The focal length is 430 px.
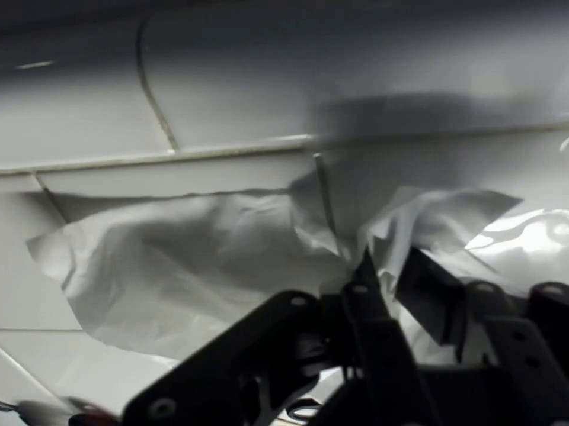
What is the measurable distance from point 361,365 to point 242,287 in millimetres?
106

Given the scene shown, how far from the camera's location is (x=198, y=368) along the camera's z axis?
0.311ft

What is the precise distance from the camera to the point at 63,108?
0.481ft

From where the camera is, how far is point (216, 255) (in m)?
0.178

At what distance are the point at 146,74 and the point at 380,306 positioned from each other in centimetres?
9.7

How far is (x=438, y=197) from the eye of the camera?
14.3 cm

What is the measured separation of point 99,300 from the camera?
19.8cm

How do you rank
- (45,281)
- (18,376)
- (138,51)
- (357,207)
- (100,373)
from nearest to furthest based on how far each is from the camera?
(138,51) → (357,207) → (45,281) → (100,373) → (18,376)

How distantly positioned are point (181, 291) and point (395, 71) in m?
0.129

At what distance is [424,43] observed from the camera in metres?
0.113

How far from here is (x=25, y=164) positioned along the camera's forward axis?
168 mm

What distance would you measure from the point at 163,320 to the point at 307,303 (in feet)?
0.353

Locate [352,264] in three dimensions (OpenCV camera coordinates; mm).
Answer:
(24, 18, 149)

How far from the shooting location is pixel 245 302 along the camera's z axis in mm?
192

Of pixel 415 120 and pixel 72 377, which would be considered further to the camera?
pixel 72 377

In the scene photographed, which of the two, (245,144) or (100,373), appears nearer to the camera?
(245,144)

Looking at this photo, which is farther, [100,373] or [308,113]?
[100,373]

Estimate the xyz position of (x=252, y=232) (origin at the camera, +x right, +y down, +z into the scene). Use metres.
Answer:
(-0.012, 0.007, 0.166)

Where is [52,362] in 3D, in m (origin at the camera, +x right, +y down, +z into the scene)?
(-0.146, 0.095, 0.284)

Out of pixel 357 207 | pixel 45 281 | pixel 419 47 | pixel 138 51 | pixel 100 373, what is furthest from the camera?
pixel 100 373

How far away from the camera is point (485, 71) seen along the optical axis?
0.374 feet

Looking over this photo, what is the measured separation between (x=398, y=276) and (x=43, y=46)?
0.462ft

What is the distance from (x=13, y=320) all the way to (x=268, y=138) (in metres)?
0.206
